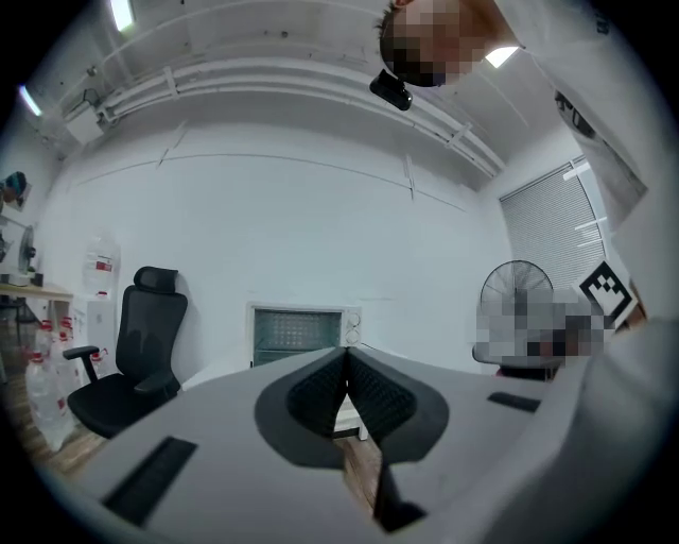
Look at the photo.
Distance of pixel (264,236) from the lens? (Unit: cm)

Around 97.6 cm.

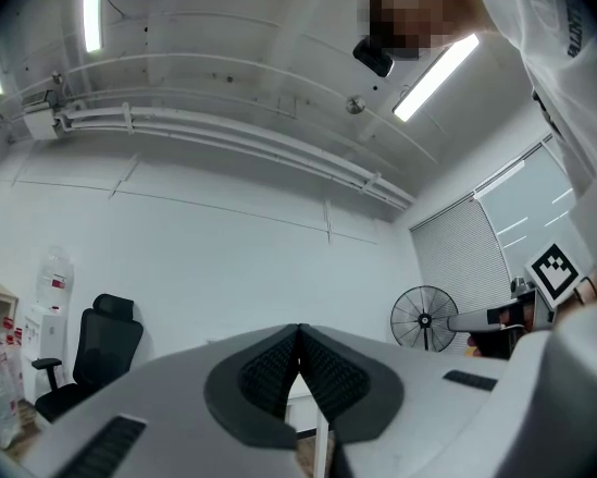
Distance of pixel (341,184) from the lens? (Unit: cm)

Around 251.2 cm.

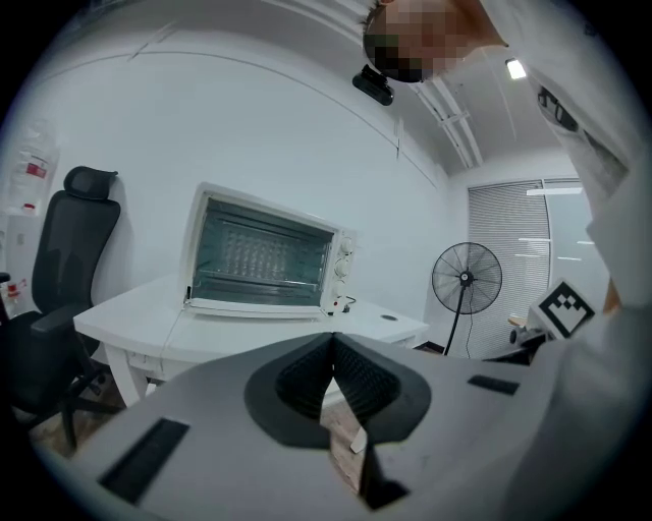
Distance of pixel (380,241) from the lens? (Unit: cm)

Around 112.9 cm.

